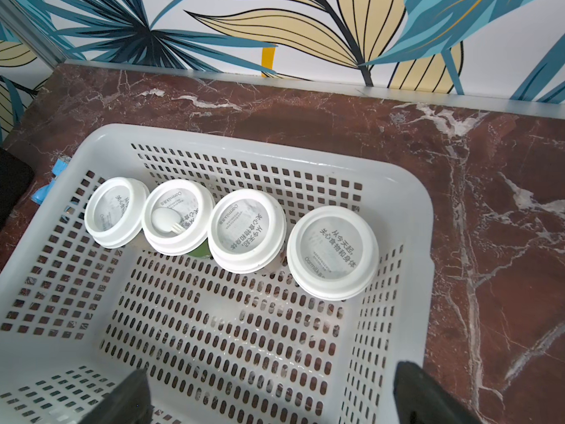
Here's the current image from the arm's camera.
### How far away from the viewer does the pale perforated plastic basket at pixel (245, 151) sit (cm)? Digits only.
24.9

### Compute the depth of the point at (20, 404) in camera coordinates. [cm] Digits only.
22.7

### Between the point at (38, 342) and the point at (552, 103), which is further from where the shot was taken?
point at (552, 103)

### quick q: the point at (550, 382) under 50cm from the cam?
yep

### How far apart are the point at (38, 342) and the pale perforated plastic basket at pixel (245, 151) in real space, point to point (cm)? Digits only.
27.7

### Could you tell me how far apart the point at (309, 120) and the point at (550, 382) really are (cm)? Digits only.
33.4

